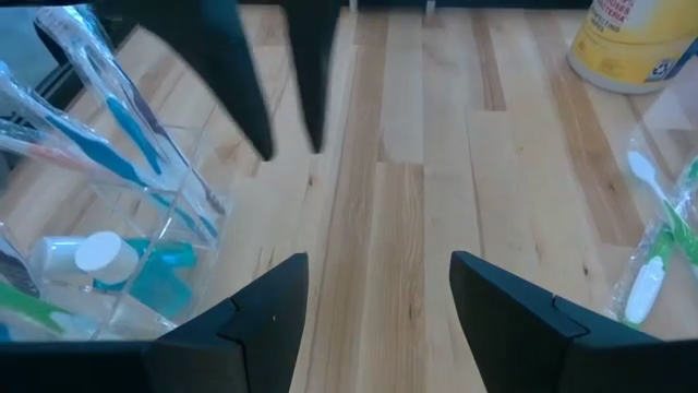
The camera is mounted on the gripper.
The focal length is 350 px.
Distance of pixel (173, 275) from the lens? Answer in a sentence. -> Seen from the camera, pixel (173, 275) lies at a depth of 0.25m.
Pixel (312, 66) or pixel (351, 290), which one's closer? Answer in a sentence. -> In the comparison between pixel (351, 290) and pixel (312, 66), the closer to the camera is pixel (312, 66).
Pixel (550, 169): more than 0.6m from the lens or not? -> Nope.
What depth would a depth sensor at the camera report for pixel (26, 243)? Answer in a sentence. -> The camera is separated from pixel (26, 243) by 0.30m.
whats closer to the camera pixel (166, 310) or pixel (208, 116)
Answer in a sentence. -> In this photo, of pixel (166, 310) and pixel (208, 116), the one closer to the camera is pixel (166, 310).
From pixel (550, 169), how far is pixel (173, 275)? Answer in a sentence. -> Going straight from pixel (550, 169) to pixel (173, 275) covers 0.33m.
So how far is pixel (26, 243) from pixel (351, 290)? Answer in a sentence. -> Pixel (351, 290) lies at a distance from pixel (26, 243) of about 0.28m.
